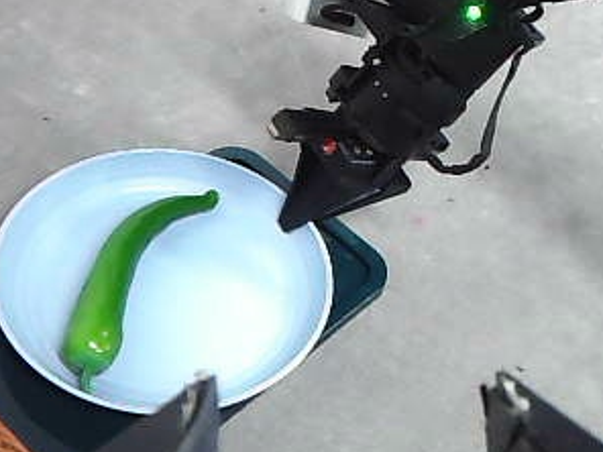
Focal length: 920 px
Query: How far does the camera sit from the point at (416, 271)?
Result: approx. 635mm
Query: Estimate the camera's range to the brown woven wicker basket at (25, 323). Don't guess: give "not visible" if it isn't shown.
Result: not visible
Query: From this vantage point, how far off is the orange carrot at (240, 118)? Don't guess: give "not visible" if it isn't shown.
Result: not visible
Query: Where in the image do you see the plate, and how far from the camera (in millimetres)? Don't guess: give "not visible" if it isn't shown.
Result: (241, 320), 580mm
